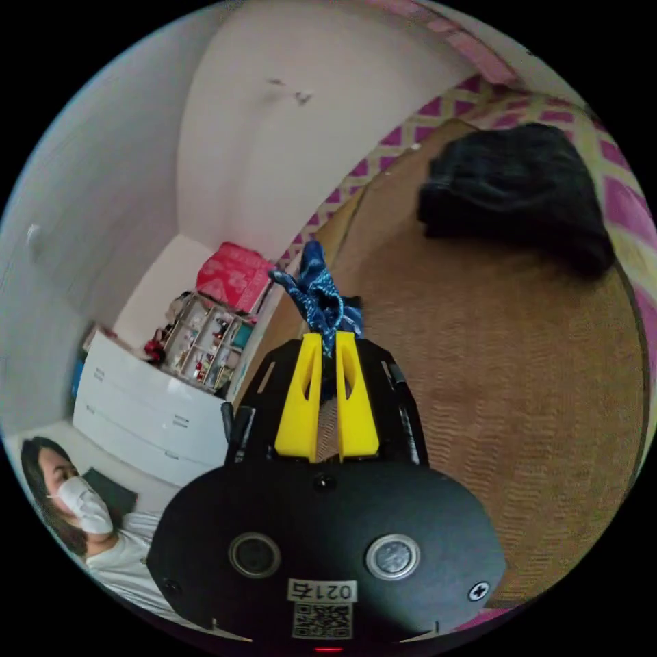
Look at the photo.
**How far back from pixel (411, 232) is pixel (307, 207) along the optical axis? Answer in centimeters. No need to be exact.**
138

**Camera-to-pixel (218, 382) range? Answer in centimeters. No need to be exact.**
264

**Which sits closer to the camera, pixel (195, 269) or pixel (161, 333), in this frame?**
pixel (161, 333)

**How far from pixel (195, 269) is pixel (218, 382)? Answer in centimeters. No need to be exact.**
194

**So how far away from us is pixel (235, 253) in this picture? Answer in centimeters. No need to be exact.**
268

